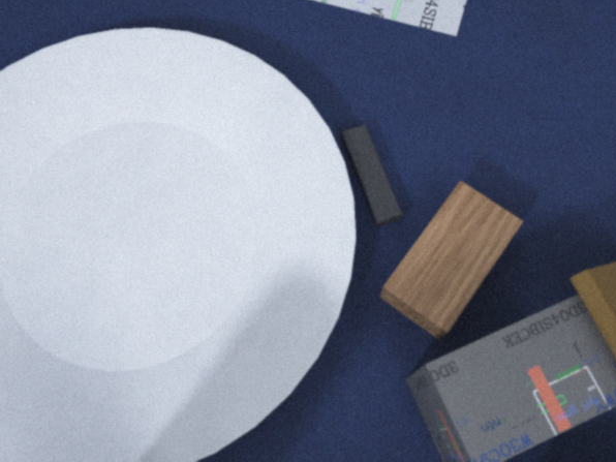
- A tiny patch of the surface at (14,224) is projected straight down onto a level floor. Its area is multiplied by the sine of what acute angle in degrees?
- 90°
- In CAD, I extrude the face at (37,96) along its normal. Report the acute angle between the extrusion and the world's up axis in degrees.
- 21°
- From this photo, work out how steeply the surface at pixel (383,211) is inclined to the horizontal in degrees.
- 0°
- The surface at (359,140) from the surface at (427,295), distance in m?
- 0.101 metres
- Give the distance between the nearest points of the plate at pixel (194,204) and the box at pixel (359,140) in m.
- 0.013 metres
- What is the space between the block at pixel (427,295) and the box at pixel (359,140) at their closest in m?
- 0.016 metres
